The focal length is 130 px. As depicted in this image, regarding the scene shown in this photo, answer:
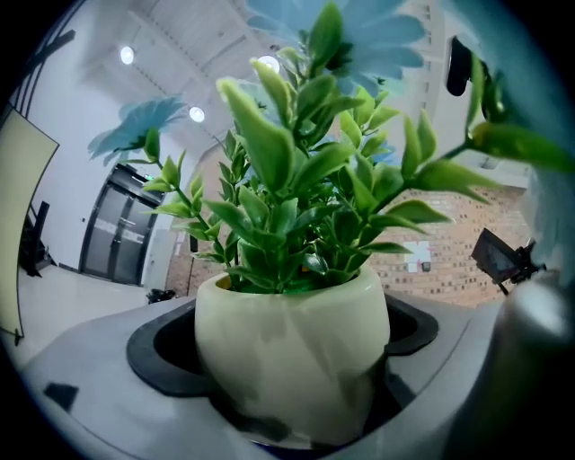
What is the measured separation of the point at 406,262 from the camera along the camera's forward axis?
3.795ft
